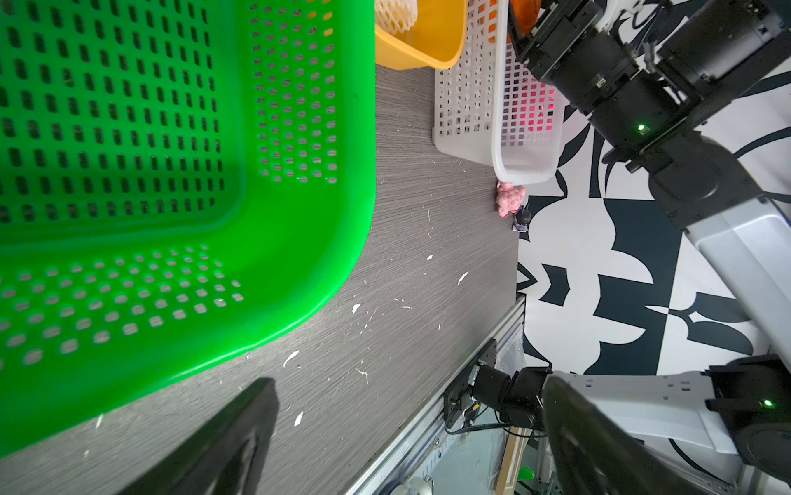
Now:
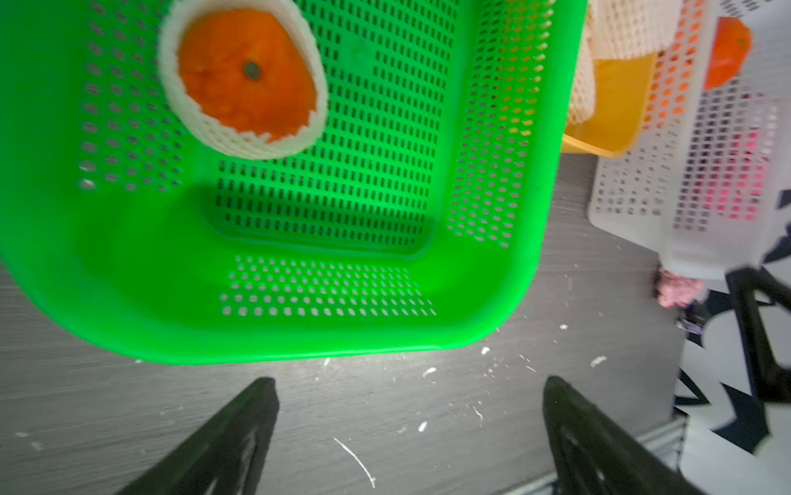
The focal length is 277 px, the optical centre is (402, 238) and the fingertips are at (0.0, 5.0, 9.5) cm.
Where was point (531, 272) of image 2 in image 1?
[369, 208]
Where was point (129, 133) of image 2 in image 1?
out of view
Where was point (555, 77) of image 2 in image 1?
out of view
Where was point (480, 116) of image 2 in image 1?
[267, 1]
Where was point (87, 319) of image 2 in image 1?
out of view
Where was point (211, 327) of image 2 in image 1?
out of view
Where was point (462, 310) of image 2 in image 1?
[289, 279]
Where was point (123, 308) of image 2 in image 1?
out of view
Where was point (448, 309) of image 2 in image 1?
[268, 284]
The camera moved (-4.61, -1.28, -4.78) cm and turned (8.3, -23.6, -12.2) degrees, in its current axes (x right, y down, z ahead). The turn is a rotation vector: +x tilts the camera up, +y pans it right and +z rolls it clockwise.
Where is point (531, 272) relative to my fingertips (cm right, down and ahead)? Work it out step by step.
Same point in image 1: (369, 208)
Lens distortion: small
Corrected for the turn = (369, 208) rotated by (-8.3, 23.6, 12.2) degrees = (488, 254)
Shift in x = 488 - 531 = -43 px
Pixels from centre = 488 - 402 = 86 px
Depth = (focal length * move right - pixels from centre * move ahead) / shift = (277 * (-4.61) - 86 * (-4.78)) / (-43) = (-1276.97 - (-411.08)) / (-43) = -865.89 / (-43) = 20.1 cm
Right of the camera ≈ 9.4 cm
Down from the camera ≈ 2.3 cm
Offset = (right, down, depth) - fingertips = (9.4, 2.3, 20.1) - (0.0, 5.0, 9.5) = (9.4, -2.7, 10.6) cm
Between the fingers? no
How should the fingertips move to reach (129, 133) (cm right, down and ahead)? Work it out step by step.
Same point in image 1: out of view, so can't triangulate
Depth ≈ 13.2 cm
Right of the camera ≈ -13.1 cm
Down from the camera ≈ -4.7 cm
Offset = (right, down, depth) - fingertips = (-13.1, -4.7, 13.2) - (0.0, 5.0, 9.5) = (-13.1, -9.7, 3.7) cm
Between the fingers? no
